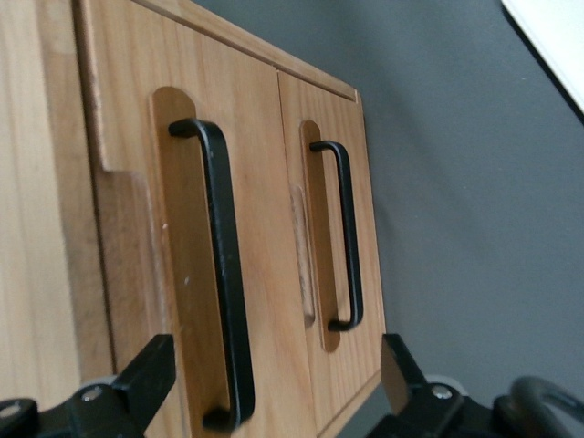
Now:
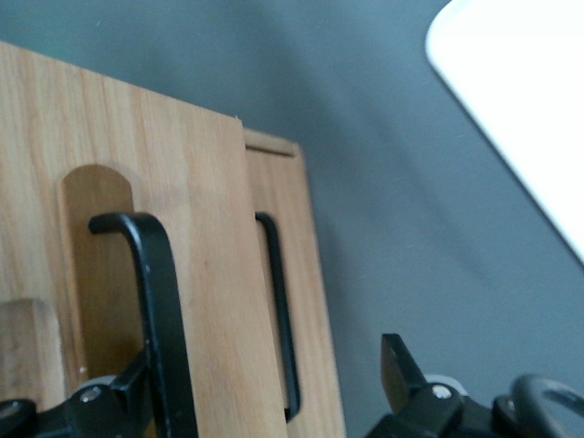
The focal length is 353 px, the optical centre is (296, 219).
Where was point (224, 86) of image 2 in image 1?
[284, 36]
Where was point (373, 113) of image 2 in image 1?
[435, 58]
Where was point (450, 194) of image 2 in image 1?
[509, 136]
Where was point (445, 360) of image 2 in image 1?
[493, 296]
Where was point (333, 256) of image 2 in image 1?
[387, 199]
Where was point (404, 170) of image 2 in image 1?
[464, 113]
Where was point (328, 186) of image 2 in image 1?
[385, 131]
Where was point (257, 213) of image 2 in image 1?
[325, 143]
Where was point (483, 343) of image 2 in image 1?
[532, 279]
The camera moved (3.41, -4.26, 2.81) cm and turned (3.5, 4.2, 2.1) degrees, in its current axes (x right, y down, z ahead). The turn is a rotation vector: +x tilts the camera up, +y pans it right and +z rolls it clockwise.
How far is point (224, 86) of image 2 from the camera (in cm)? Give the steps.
Match in image 1: (284, 36)
Lens distortion: small
Corrected for the turn = (284, 36) rotated by (-3.5, -4.2, -2.1) degrees = (253, 63)
Shift in x = 253 - 224 = 29 px
Pixels from centre = 253 - 296 = -43 px
Depth = (focal length * move right - pixels from centre * move ahead) / shift = (353 * 3.41 - (-43) * 2.81) / 29 = (1203.73 - (-120.83)) / 29 = 1324.56 / 29 = 45.7 cm
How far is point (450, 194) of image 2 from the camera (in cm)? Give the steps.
Match in image 1: (509, 136)
Lens distortion: small
Corrected for the turn = (509, 136) rotated by (-3.5, -4.2, -2.1) degrees = (470, 154)
Shift in y = 154 - 194 = -40 px
Pixels from centre = 154 - 219 = -65 px
Depth = (focal length * move down - pixels from centre * move ahead) / shift = (353 * (-4.26) - (-65) * 2.81) / (-40) = (-1503.78 - (-182.65)) / (-40) = -1321.13 / (-40) = 33.0 cm
